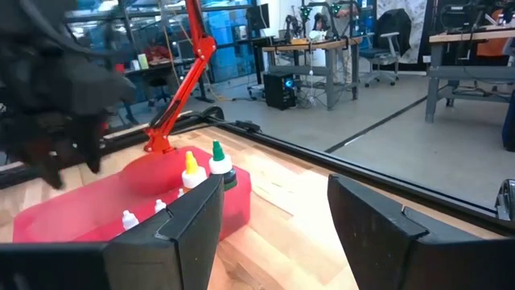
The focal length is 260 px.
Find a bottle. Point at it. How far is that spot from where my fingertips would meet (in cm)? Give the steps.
Where the fingertips would meet: pixel (281, 190), depth ~ 10.9 cm
Bottle: pixel (220, 163), depth ~ 31.9 cm
Ahead = object depth - fingertip depth = 31.9 - 10.9 = 21.0 cm
Right of the fingertips ~ -5.3 cm
Down from the fingertips ~ 0.4 cm
Distance = sqrt(ahead**2 + right**2 + down**2) = sqrt(21.0**2 + (-5.3)**2 + 0.4**2) = 21.7 cm
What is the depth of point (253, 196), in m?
0.416
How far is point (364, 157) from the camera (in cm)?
209.9
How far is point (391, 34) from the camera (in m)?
3.794
